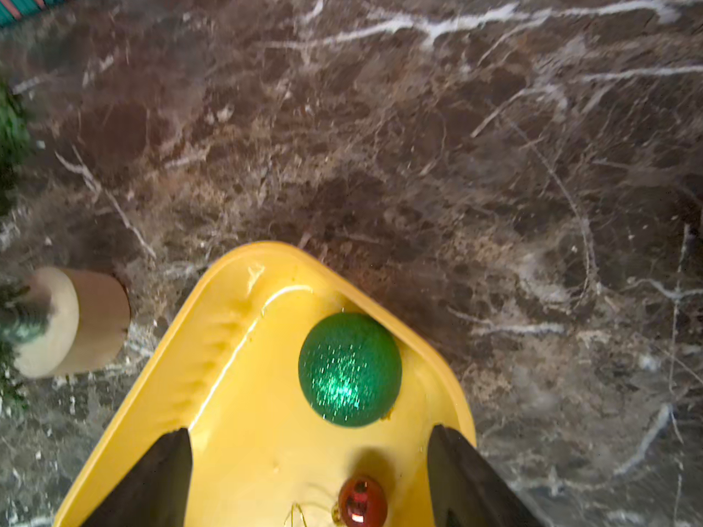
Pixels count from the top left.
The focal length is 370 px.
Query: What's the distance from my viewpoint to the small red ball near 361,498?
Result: ~0.204 meters.
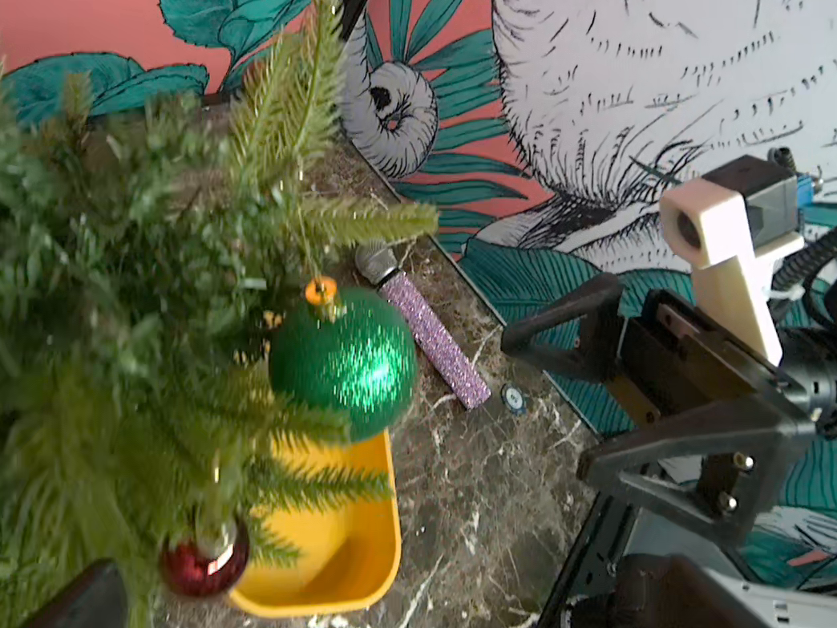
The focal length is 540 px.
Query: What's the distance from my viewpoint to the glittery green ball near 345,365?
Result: ~0.190 meters.
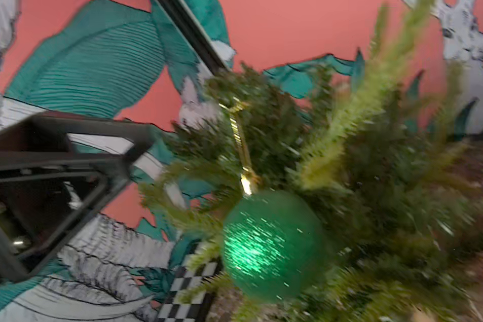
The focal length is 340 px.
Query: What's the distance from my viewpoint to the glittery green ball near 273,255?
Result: ~0.170 meters.
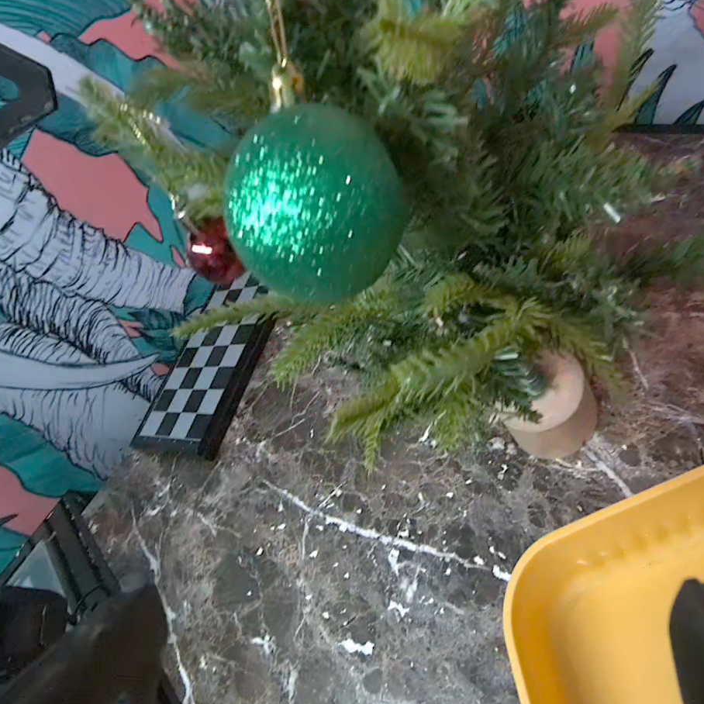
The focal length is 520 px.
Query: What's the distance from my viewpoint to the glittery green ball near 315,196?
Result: ~0.146 meters.
